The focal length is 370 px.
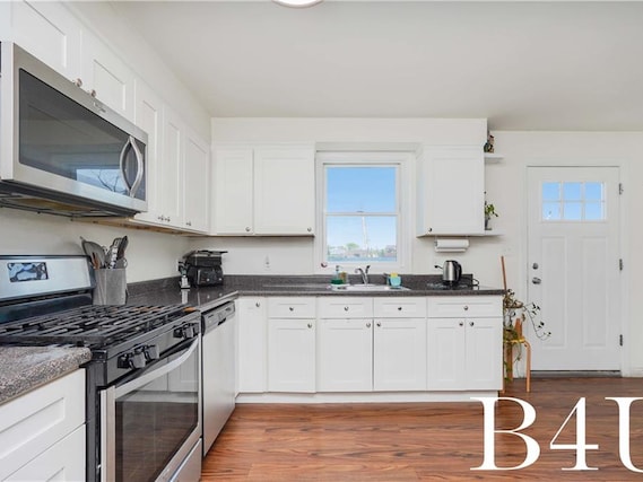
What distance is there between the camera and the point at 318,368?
115 inches

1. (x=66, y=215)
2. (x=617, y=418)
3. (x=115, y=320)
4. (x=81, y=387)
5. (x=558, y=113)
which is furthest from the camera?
(x=558, y=113)

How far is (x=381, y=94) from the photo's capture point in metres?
2.85

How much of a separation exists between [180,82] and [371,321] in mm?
2293

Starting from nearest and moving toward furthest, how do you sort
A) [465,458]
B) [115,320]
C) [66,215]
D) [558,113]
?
[115,320]
[66,215]
[465,458]
[558,113]

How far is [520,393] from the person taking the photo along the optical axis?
3.13 metres

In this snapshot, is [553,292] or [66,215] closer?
[66,215]

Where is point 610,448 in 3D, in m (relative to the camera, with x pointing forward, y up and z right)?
(2.24, -1.28, 1.78)

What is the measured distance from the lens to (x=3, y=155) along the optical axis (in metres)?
1.05

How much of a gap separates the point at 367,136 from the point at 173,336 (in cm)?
253

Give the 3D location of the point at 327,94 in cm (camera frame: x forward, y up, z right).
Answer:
(285, 114, 4)

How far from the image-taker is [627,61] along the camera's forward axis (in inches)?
92.0

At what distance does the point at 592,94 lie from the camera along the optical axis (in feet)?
9.24

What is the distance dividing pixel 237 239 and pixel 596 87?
3.20 meters

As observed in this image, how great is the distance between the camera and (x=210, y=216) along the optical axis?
330cm

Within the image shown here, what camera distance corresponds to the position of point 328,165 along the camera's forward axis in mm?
3706

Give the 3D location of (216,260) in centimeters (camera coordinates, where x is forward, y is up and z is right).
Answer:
(333, -17, -95)

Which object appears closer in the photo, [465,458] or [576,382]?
[465,458]

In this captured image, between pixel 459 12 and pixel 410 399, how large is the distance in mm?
2690

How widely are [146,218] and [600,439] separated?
3.16 metres

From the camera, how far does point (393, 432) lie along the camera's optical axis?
8.08ft

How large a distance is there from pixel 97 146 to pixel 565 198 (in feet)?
13.1

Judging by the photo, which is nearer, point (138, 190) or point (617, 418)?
point (138, 190)
